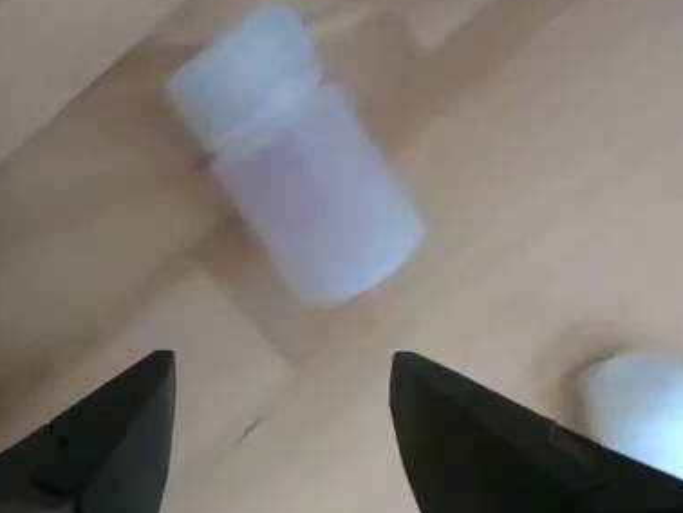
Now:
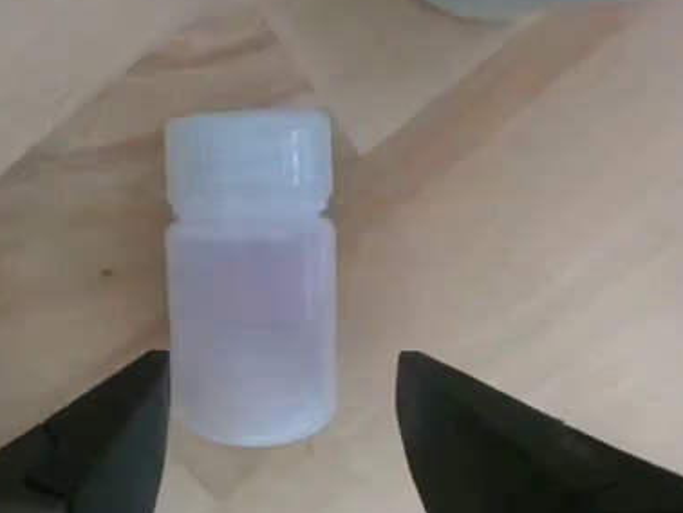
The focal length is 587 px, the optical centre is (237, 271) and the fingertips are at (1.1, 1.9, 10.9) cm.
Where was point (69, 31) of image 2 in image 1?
out of view
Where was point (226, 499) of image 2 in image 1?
[305, 365]
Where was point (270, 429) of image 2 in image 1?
[358, 276]
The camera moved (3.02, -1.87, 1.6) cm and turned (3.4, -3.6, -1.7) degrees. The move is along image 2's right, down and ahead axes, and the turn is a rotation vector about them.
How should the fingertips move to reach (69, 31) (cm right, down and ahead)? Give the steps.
Same point in image 1: out of view, so can't triangulate
Estimated depth ~ 12.0 cm
Right of the camera = (x - centre x) * depth / focal length = (69 - 237) * 12.0 / 587 = -3.4 cm
Down from the camera = (y - centre y) * depth / focal length = (31 - 271) * 12.0 / 587 = -4.9 cm
From the fingertips = (right, down, depth) - fingertips = (-3.4, -4.9, 12.0) - (1.1, 1.9, 10.9) = (-4.5, -6.8, 1.1) cm
Between the fingers? no
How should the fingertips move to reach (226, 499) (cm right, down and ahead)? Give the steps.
Same point in image 1: (305, 365)
Lens distortion: small
Without the rotation = (305, 365) rotated by (-3.4, 3.6, 1.7) degrees = (340, 405)
Shift in x = 340 - 226 = 114 px
Pixels from centre = 340 - 237 = 103 px
Depth = (focal length * move right - pixels from centre * move ahead) / shift = (587 * 3.02 - 103 * 1.6) / 114 = (1772.74 - 164.8) / 114 = 1607.94 / 114 = 14.1 cm
Right of the camera = (x - centre x) * depth / focal length = (226 - 237) * 14.1 / 587 = -0.3 cm
Down from the camera = (y - centre y) * depth / focal length = (499 - 271) * 14.1 / 587 = 5.5 cm
From the fingertips = (right, down, depth) - fingertips = (-0.3, 5.5, 14.1) - (1.1, 1.9, 10.9) = (-1.4, 3.6, 3.2) cm
Between the fingers? no
